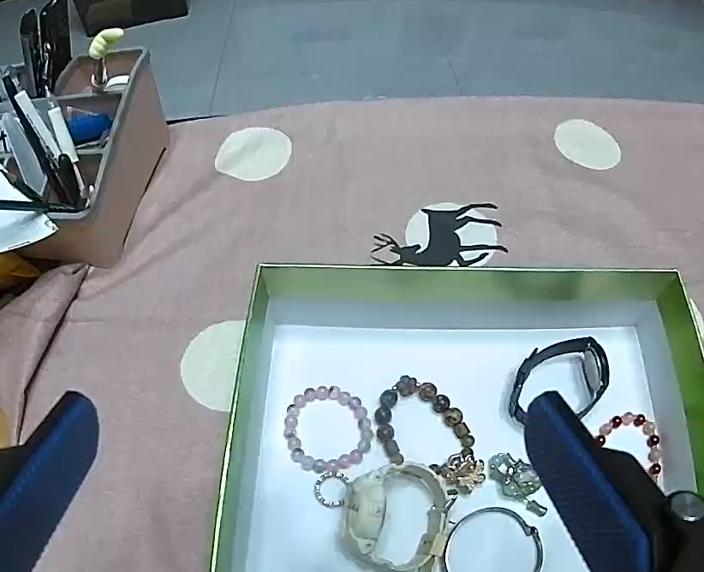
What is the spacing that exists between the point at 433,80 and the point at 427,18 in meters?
0.330

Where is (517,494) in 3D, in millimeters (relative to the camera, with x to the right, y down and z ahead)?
(104, 130, 297)

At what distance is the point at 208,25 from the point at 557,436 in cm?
164.9

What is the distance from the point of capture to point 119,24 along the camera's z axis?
1.441m

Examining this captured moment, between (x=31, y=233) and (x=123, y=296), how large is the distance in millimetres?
89

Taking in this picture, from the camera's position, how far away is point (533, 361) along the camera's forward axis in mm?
331

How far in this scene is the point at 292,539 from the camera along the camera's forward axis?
0.945ft

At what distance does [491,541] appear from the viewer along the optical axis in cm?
28.5

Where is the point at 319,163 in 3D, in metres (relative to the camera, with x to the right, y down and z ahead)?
(-0.029, -0.109, 0.459)

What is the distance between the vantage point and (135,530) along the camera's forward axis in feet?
0.939

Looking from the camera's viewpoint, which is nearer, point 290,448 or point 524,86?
point 290,448

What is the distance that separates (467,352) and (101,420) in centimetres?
25.7

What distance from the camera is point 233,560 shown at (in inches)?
9.79

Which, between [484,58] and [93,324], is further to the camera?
[484,58]

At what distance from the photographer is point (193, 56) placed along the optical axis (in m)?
1.344

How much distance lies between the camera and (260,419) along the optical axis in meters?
0.319

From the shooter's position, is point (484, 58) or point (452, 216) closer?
point (452, 216)

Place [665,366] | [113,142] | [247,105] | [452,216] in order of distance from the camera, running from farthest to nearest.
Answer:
[247,105] → [452,216] → [113,142] → [665,366]

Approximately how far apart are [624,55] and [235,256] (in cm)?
153.3

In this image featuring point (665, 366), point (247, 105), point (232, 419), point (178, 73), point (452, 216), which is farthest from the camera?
point (178, 73)

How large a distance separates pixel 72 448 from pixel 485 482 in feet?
0.887

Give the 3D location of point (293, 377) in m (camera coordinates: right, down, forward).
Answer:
(-0.038, 0.061, 0.347)

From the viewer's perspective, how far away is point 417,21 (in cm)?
143.0
